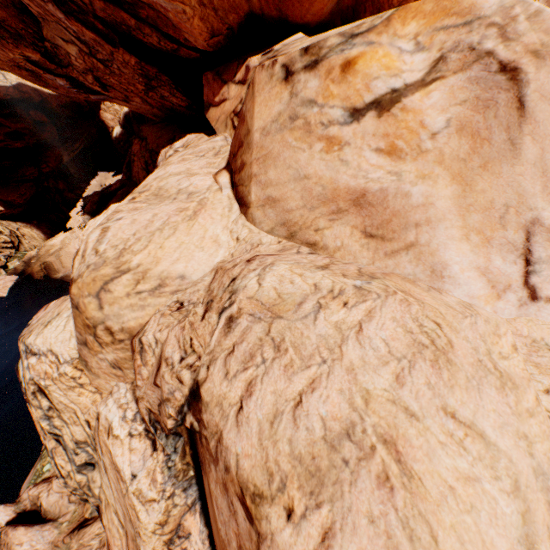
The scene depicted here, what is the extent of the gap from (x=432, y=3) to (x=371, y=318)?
15.8 feet

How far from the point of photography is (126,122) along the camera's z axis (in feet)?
179

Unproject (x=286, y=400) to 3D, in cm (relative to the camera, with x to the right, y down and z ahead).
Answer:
(12, 125, 273)

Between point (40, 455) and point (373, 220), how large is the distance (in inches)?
569

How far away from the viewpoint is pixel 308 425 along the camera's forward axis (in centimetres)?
250

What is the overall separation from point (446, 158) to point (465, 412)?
3437 mm

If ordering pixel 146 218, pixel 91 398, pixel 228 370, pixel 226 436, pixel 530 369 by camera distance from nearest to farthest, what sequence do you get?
pixel 226 436
pixel 228 370
pixel 530 369
pixel 146 218
pixel 91 398

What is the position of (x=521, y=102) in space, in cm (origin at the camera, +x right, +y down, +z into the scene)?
(322, -225, 359)

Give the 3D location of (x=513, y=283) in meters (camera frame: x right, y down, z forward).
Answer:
(3.39, 0.12, 3.91)

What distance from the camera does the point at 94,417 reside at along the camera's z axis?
6.31 metres

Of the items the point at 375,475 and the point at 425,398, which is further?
the point at 425,398

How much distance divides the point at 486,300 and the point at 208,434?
4.22m

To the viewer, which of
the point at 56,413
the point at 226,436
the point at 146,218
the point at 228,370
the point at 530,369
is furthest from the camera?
the point at 56,413

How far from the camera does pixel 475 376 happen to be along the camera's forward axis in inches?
102

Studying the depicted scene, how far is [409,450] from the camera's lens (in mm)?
2211

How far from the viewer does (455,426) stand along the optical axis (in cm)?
233

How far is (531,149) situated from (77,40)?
1680 centimetres

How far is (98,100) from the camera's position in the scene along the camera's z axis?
866 inches

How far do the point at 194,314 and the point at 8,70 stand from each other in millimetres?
27284

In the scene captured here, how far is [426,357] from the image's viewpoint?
272 cm

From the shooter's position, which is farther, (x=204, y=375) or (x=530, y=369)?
(x=530, y=369)

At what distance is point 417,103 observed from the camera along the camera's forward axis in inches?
163

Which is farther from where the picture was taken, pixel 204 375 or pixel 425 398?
pixel 204 375
